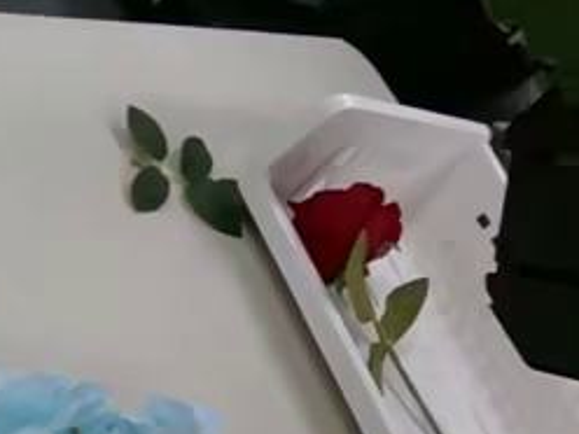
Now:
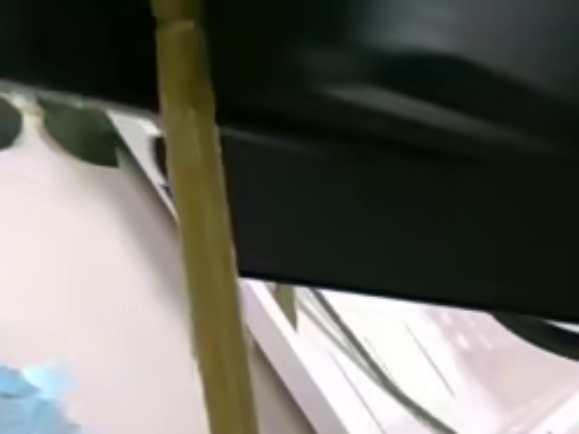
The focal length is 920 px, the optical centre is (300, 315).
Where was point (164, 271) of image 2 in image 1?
[274, 336]
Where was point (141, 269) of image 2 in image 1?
[255, 331]
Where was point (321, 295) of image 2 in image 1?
[404, 374]
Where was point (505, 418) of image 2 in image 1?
out of view
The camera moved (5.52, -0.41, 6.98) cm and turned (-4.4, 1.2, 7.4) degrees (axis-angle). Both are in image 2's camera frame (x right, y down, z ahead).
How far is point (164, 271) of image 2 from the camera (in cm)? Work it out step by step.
In image 1: (274, 336)
Lens distortion: small
With the camera's turn undone = (274, 336) rotated by (4.4, -1.2, -7.4) degrees = (253, 270)
Shift in x = 253 - 164 = 89 px
Pixels from centre = 253 - 300 = -47 px
Depth = (focal length * move right - pixels from centre * move ahead) / shift = (920 * 5.52 - (-47) * 6.98) / 89 = (5078.4 - (-328.06)) / 89 = 5406.46 / 89 = 60.7 cm
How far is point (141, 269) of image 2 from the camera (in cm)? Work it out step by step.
In image 1: (255, 331)
Lens distortion: small
With the camera's turn undone = (255, 331) rotated by (4.4, -1.2, -7.4) degrees = (234, 267)
Shift in x = 234 - 141 = 93 px
Pixels from centre = 234 - 300 = -66 px
Depth = (focal length * move right - pixels from centre * move ahead) / shift = (920 * 5.52 - (-66) * 6.98) / 93 = (5078.4 - (-460.68)) / 93 = 5539.08 / 93 = 59.6 cm
